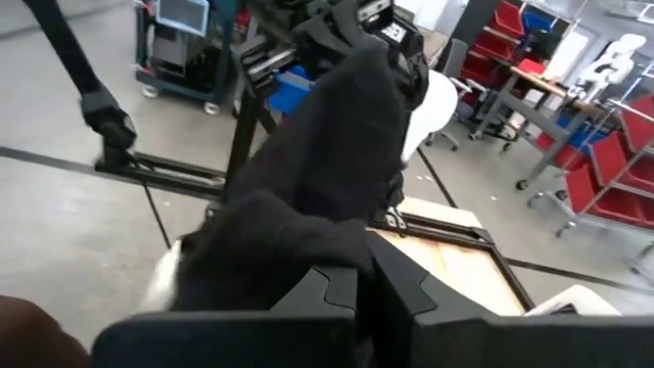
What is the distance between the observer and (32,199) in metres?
1.451

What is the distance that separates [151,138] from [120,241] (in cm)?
87.7

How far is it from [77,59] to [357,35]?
0.610 m

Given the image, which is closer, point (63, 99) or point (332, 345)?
point (332, 345)

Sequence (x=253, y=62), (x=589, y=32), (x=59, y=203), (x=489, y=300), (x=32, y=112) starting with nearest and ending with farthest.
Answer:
(x=253, y=62) → (x=489, y=300) → (x=59, y=203) → (x=32, y=112) → (x=589, y=32)

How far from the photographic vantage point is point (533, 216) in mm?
3098

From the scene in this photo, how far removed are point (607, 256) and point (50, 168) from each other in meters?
4.173

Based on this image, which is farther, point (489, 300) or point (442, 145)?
point (442, 145)

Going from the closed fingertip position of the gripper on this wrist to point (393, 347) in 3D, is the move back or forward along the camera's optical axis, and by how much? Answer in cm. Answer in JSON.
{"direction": "back", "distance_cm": 3.9}

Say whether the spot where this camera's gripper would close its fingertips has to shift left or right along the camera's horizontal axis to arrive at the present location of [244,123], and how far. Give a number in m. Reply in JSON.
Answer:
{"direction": "left", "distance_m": 0.174}

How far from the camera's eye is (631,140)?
8.187ft

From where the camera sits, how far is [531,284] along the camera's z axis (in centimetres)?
223.5

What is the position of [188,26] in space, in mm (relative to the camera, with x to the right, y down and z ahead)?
(-933, -1084, 2207)

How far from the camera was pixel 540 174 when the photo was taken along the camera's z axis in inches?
136.61

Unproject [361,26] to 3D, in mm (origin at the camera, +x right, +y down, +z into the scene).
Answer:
(35, -169, 344)

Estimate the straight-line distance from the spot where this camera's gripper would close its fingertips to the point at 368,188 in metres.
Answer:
0.052

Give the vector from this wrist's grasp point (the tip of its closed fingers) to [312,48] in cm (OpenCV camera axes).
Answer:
(-2.5, -14.6, 19.5)

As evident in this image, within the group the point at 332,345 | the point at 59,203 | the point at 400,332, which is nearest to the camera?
the point at 332,345

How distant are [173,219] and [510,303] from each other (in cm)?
146.7

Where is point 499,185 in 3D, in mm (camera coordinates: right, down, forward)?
(1778, -20, 3410)

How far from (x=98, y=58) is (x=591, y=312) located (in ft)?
11.191

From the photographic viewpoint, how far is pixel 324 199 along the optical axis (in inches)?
5.81

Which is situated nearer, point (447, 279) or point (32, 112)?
point (447, 279)

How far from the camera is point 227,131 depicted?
2446 mm

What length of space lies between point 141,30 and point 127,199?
133.7 cm

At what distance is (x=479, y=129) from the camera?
4348 millimetres

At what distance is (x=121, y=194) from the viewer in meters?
1.641
